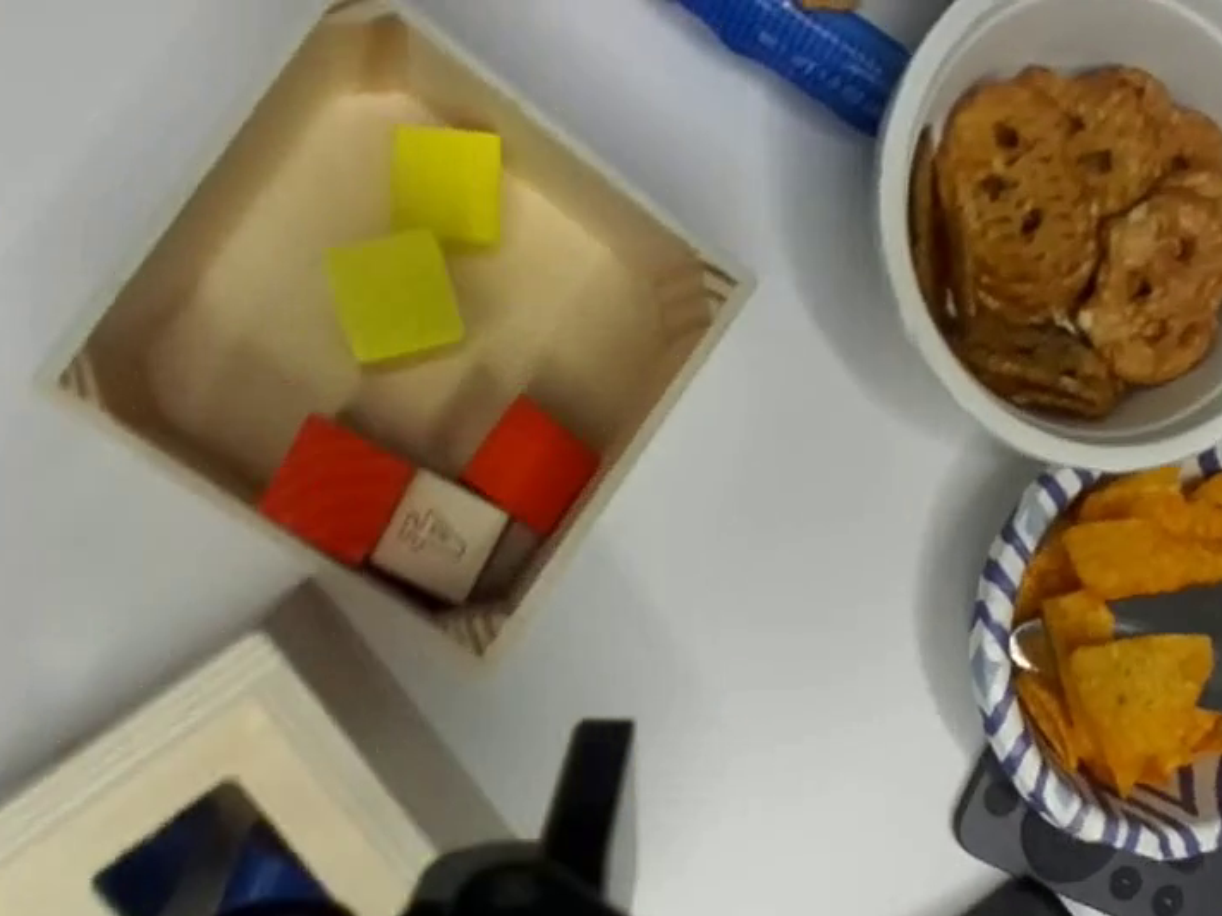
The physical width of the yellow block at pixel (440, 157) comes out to 0.030 m.
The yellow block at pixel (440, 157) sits 0.352 m from the camera.
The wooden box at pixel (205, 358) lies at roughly 0.370 m from the camera.
